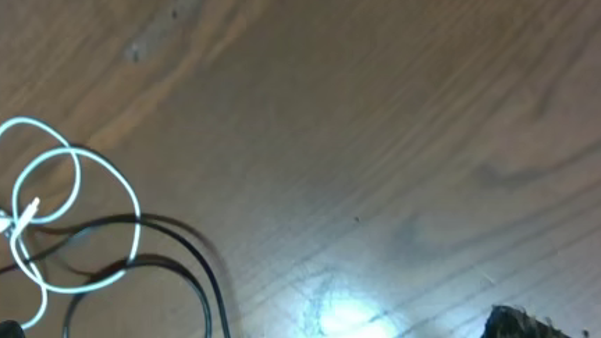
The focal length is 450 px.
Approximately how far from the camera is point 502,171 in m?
0.335

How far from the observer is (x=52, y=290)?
338mm

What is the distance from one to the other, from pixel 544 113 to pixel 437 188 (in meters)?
0.085

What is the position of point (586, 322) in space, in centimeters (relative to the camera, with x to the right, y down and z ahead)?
(20.3, 11.1, 34.4)

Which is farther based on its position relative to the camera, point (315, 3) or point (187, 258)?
point (187, 258)

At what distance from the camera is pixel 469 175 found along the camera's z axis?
1.102ft

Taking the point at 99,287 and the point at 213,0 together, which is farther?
the point at 99,287

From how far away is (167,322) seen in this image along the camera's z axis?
35.6 cm

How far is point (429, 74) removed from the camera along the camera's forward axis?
33.0cm

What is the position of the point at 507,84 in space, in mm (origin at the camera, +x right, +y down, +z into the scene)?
(138, -57, 329)

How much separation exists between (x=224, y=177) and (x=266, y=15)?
0.121m

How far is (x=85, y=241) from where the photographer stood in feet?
1.151

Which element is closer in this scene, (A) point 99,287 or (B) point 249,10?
(B) point 249,10

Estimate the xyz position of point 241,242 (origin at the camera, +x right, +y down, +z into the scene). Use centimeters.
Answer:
(-4.7, 5.8, 34.7)

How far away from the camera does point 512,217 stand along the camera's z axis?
0.338 meters

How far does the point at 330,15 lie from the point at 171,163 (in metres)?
0.158

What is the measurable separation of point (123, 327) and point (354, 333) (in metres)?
0.190

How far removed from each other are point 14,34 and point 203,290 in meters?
0.253

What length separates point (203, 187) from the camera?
1.126ft

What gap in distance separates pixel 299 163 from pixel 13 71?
0.240 metres

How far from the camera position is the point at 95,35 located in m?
0.334
